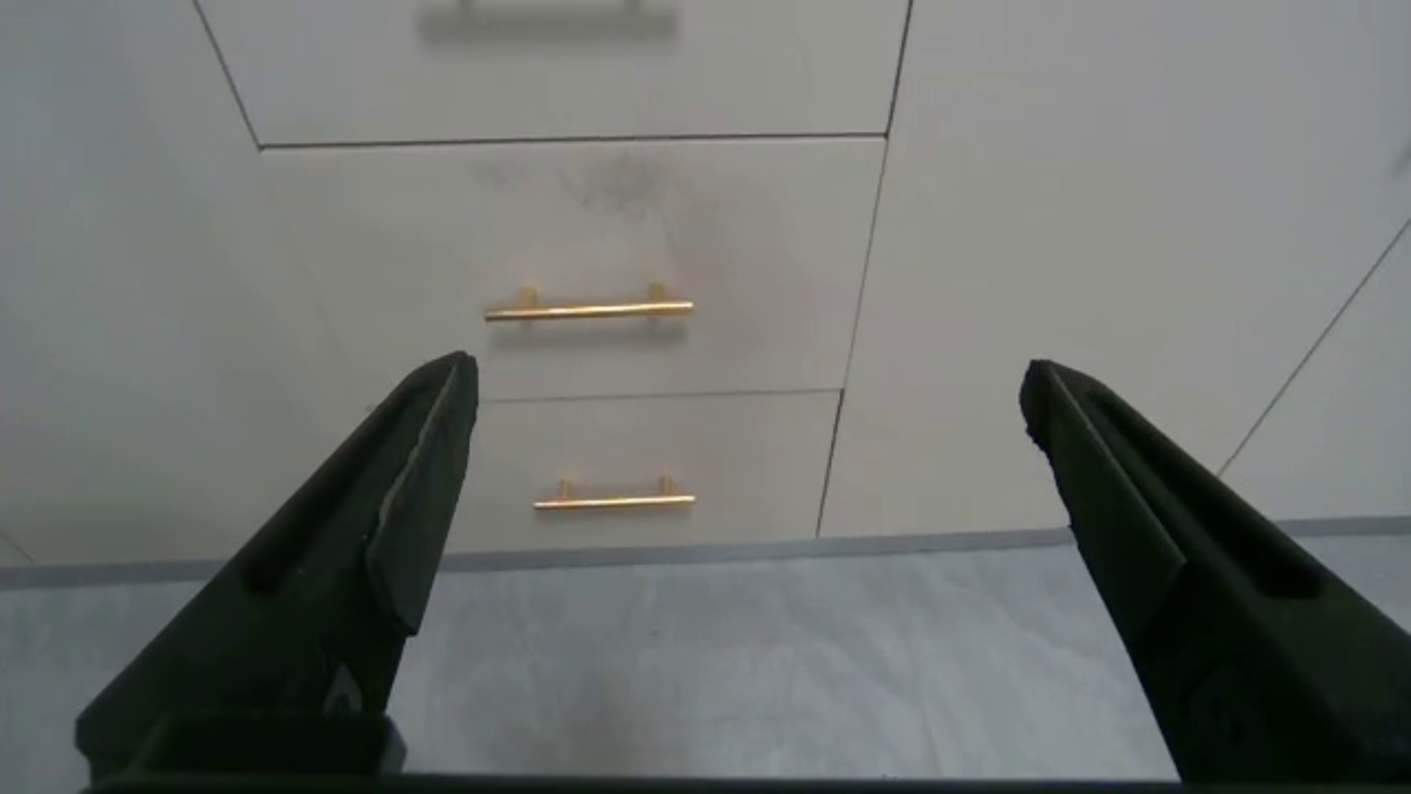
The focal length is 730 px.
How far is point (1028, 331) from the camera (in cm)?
58.4
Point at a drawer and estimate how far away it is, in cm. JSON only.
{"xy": [369, 69], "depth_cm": 41.7}
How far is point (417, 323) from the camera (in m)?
0.556
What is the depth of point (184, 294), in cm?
51.6
